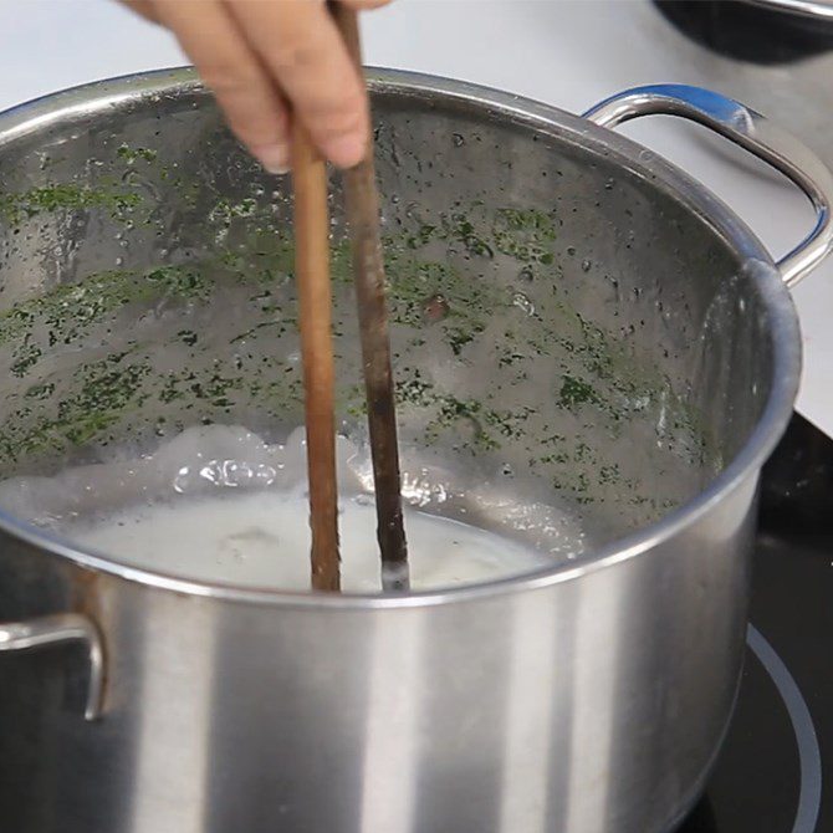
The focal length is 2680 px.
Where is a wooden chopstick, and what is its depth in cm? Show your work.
Location: (317, 352)
Edge pixels: (299, 124), (328, 587)
Size in the image = sqrt((328 - 299)^2 + (587 - 124)^2) = 464 px
Physical size ≈ 12.5 cm
Depth = focal length * physical size / size in the image = 2680 * 12.5 / 464 = 72.2 cm
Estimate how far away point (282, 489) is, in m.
0.898
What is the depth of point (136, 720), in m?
0.629
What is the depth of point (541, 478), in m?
0.889
